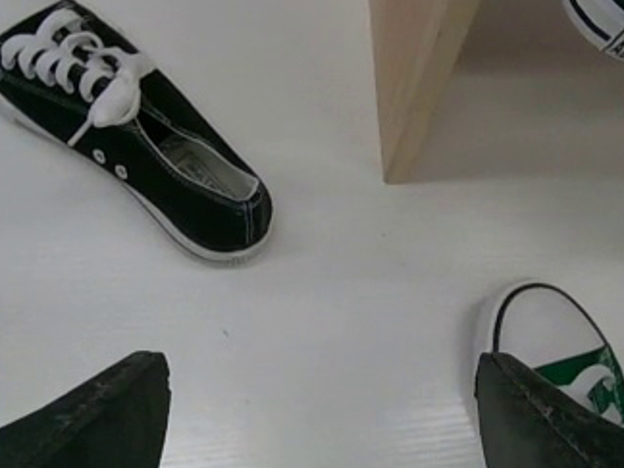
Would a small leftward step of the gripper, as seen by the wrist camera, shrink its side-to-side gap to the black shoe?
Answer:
yes
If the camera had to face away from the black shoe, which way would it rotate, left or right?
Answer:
right
